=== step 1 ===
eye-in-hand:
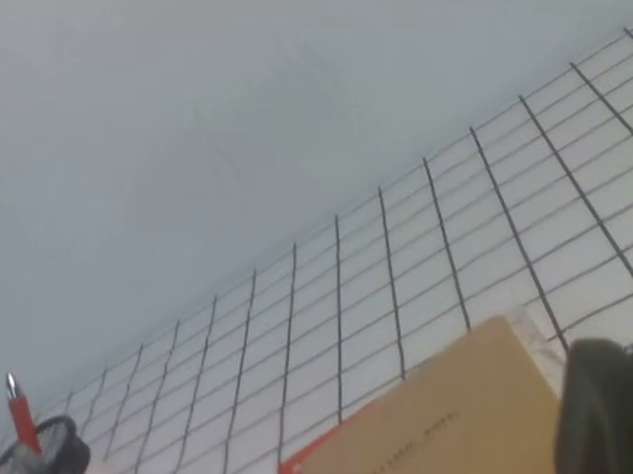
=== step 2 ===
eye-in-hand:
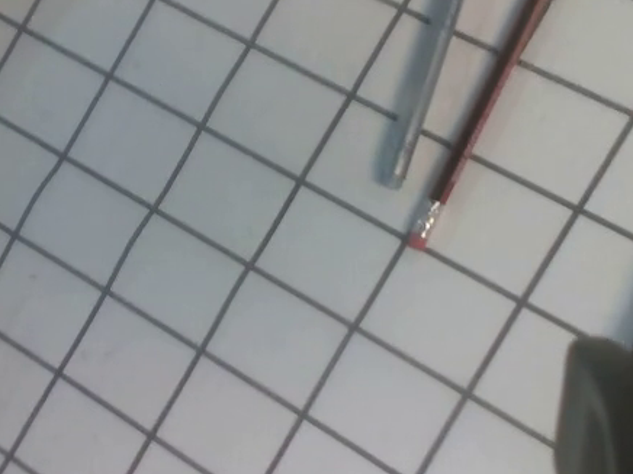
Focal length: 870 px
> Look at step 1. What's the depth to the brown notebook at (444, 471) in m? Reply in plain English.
Roughly 0.416 m from the viewpoint.
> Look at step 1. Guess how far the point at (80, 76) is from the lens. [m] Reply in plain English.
The camera is 0.768 m from the point at (80, 76).
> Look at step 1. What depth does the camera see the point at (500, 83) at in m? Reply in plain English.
0.787 m from the camera.
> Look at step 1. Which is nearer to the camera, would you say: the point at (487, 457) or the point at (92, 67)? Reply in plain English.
I'd say the point at (487, 457).
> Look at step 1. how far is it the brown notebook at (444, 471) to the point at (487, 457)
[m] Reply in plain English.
Around 0.023 m.
